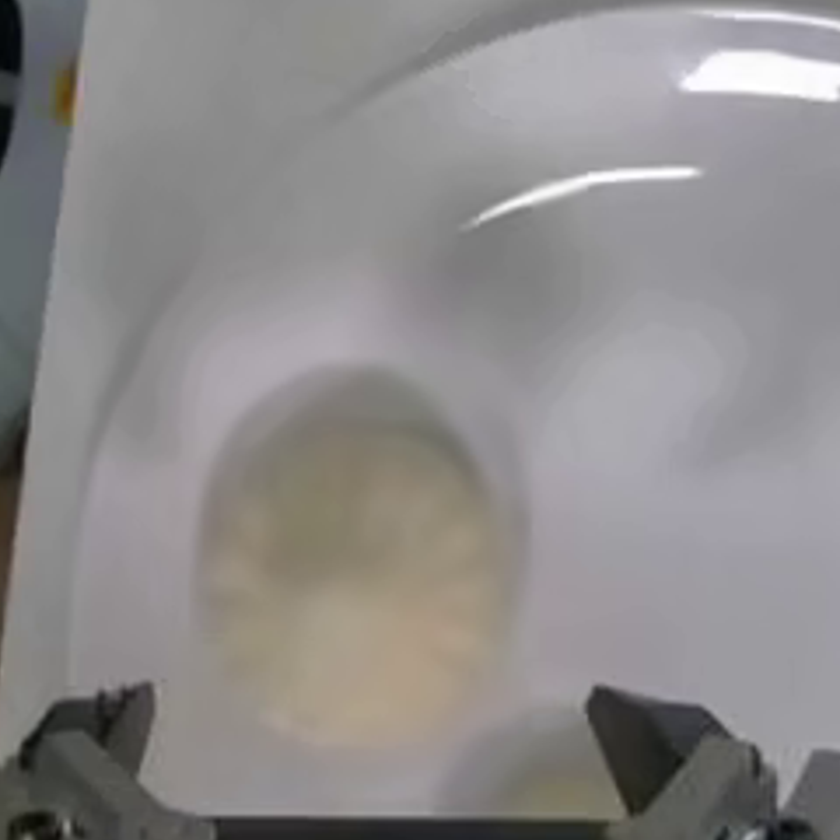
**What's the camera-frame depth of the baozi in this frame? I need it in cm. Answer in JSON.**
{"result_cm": 31.1}

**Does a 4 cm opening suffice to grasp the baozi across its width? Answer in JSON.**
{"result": false}

